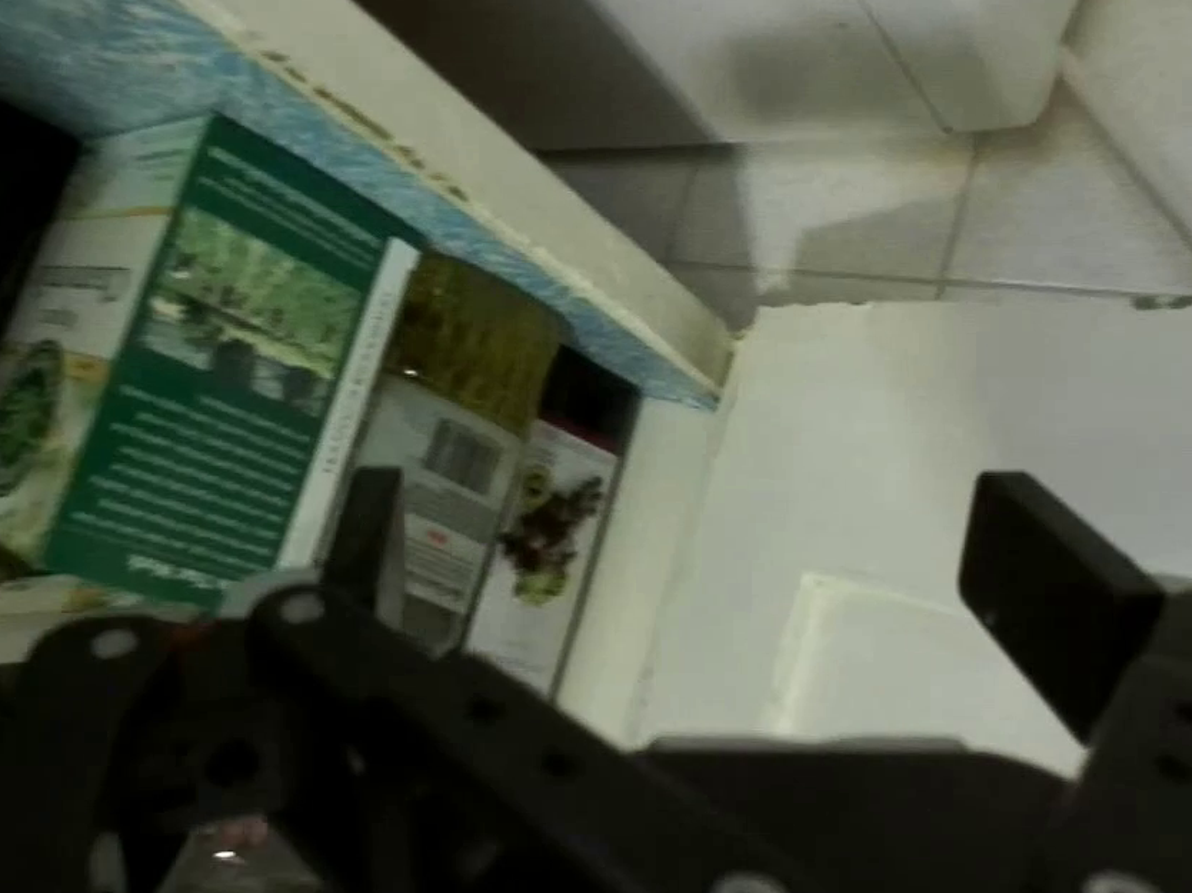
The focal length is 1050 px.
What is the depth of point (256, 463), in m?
0.261
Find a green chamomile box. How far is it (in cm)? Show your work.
Pixel: (170, 405)
Edges: (106, 587), (272, 144)
Size in pixels = √((272 - 106)² + (587 - 144)²) = 473 px
Physical size ≈ 11.2 cm
Distance = focal length · physical size / size in pixels = 1050 · 11.2 / 473 = 24.9 cm
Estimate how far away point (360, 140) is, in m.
0.237
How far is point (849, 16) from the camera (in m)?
0.293
